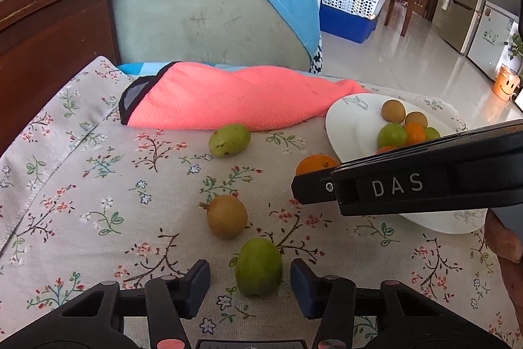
What's the minimum gripper opening that fits around the round brownish-green fruit at 259,266 (mm)? Number only. 27
What's the 3D distance the white round plate at 355,121 to the pink towel at 187,95 (mm)? Number only. 177
How far off is the round brownish-green fruit at 259,266 from whoever took this picture (mm)? Number only. 148
Give the depth of the pink towel at 187,95 relative to the camera. Report lengths in mm. Number only. 258
Give me the depth of the white round plate at 355,121. Report lengths in mm. Number only. 272
